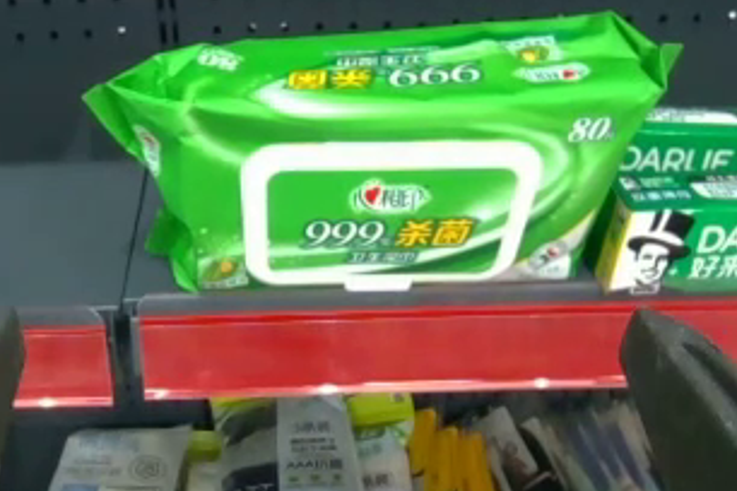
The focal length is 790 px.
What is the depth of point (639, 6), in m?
0.579
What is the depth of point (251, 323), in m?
0.374
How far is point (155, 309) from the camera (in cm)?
37.6
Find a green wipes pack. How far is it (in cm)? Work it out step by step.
Pixel: (374, 160)
Opposite edges: (154, 177), (627, 142)
Size in the image = √((627 − 154)² + (177 − 142)²) = 474 px
True size ≈ 19.9 cm
Distance = focal length × true size / size in the image = 790 × 19.9 / 474 = 33.2 cm
